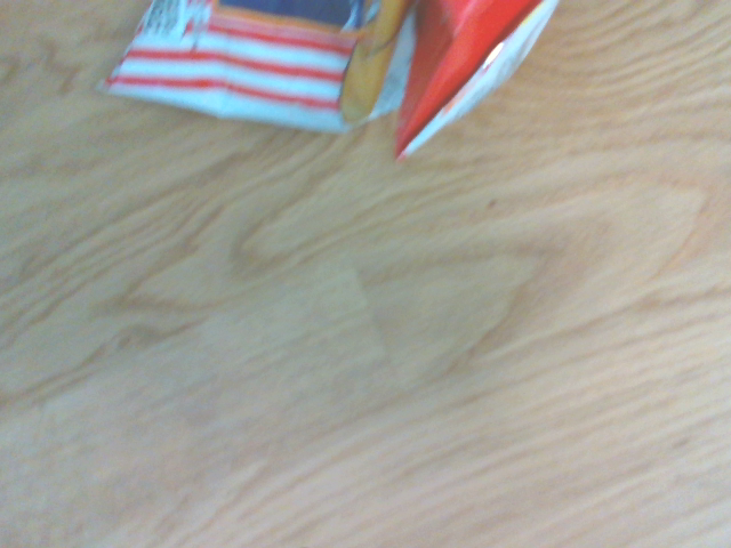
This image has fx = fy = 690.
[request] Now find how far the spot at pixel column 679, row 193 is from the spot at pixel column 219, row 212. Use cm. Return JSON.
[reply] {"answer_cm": 15.6}
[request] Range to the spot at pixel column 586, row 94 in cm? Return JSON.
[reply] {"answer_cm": 23.6}
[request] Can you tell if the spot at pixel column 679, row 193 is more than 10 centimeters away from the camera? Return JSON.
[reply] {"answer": true}
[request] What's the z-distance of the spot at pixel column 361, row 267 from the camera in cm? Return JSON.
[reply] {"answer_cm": 24.0}
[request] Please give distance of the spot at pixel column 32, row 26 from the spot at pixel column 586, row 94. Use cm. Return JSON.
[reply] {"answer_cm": 20.8}
